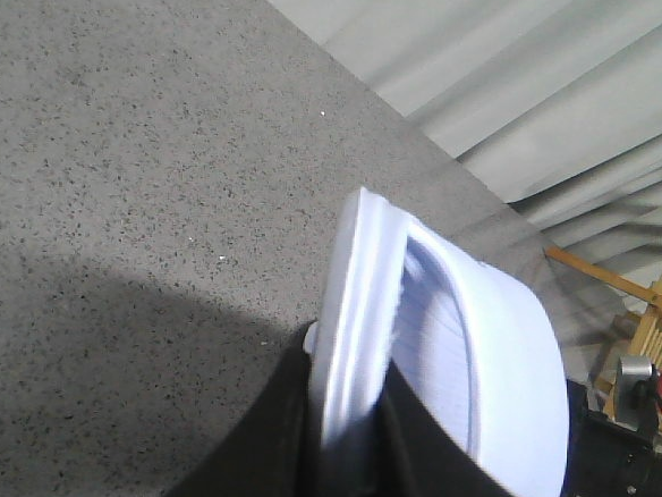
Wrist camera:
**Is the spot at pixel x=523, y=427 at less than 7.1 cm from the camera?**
Nope

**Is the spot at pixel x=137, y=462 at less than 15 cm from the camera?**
Nope

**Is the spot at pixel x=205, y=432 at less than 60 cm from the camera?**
Yep

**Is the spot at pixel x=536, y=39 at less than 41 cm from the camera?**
Nope

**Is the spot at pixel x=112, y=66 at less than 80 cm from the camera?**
Yep

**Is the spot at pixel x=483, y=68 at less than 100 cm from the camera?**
Yep

